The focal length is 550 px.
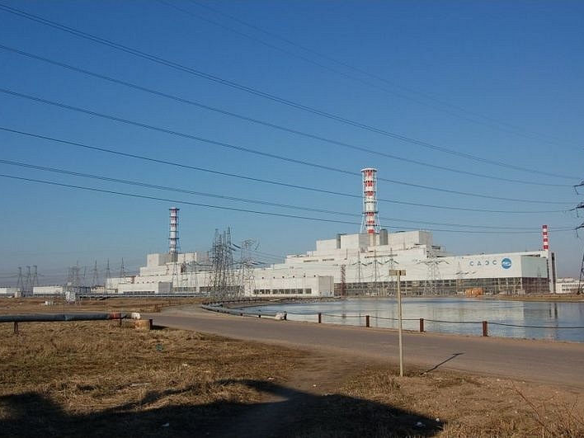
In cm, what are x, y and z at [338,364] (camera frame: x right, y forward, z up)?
(137, 1618, -427)

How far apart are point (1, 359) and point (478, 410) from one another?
13.7 meters

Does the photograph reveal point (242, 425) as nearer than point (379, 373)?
Yes

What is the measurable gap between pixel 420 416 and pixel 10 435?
6.25 metres

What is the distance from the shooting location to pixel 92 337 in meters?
22.3

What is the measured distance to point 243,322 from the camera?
123 feet

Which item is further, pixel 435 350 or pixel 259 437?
pixel 435 350

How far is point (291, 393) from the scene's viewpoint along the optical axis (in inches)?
460

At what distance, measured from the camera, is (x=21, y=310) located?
212ft

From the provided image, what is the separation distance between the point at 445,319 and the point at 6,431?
1515 inches

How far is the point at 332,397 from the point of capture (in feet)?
35.5

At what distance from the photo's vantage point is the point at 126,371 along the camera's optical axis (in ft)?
45.8

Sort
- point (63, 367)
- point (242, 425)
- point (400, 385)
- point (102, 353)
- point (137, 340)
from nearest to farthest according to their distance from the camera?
point (242, 425) < point (400, 385) < point (63, 367) < point (102, 353) < point (137, 340)

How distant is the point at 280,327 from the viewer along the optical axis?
108 ft

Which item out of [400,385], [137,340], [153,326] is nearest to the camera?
[400,385]

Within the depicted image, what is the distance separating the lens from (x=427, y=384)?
11.9m

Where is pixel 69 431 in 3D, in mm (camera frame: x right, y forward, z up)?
(-3301, 8250, -3164)

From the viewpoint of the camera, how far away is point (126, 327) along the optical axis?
29194mm

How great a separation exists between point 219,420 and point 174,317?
1378 inches

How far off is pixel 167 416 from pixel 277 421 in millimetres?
1824

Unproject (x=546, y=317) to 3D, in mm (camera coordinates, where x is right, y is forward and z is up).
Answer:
(20548, 44194, -8003)

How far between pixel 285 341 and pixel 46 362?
10.8 metres

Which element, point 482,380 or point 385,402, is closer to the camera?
point 385,402
